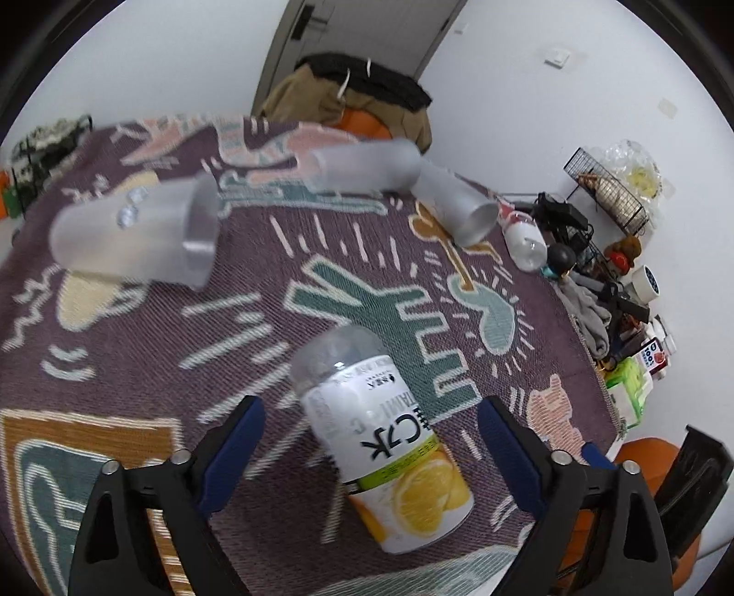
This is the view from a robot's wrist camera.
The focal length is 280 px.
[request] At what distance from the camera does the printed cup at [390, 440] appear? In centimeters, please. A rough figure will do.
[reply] 13 centimeters
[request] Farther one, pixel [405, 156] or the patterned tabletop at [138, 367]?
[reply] Pixel [405, 156]
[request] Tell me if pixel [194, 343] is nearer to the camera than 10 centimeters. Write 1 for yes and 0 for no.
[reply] 0
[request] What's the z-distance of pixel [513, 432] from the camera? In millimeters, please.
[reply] 82 millimeters
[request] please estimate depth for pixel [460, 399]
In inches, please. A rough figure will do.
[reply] 9 inches
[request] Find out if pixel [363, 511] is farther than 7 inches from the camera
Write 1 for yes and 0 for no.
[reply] 0
